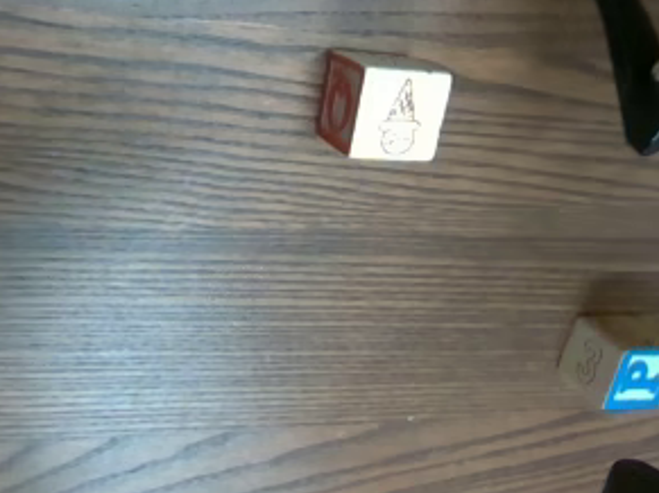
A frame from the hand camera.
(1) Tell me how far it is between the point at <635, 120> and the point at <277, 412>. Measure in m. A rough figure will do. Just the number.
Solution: 0.17
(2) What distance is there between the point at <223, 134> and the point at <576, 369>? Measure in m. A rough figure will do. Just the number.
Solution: 0.20
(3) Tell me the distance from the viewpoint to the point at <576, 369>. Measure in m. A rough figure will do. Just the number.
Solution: 0.35
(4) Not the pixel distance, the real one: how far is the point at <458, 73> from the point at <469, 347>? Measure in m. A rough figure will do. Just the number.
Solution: 0.12
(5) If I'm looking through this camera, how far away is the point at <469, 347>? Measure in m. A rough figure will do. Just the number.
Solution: 0.33
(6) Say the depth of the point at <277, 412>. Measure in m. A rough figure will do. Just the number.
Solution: 0.31
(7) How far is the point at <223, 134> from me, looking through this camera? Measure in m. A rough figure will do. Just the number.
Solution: 0.25
